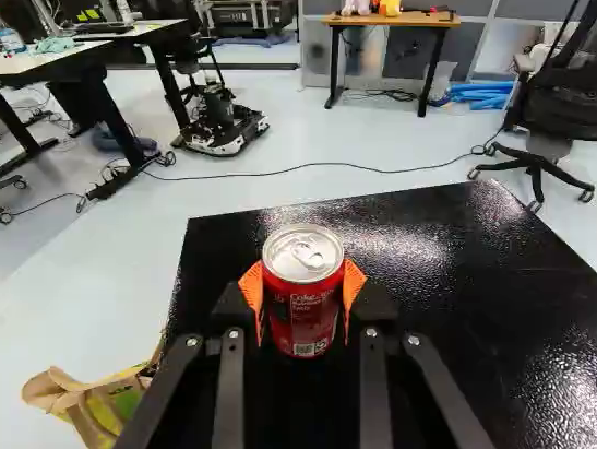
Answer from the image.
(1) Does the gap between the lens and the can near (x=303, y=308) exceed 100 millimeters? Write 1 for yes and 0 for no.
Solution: 1
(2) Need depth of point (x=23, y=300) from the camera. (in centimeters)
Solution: Point (x=23, y=300) is at a depth of 119.3 centimeters.
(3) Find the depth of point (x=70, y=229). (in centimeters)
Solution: From the lens, point (x=70, y=229) is about 151.7 centimeters away.
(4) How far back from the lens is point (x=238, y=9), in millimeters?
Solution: From the lens, point (x=238, y=9) is about 4326 millimeters away.
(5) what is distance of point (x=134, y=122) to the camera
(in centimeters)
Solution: The depth of point (x=134, y=122) is 253.1 centimeters.
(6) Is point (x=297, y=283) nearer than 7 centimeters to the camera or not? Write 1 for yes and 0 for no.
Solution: 0
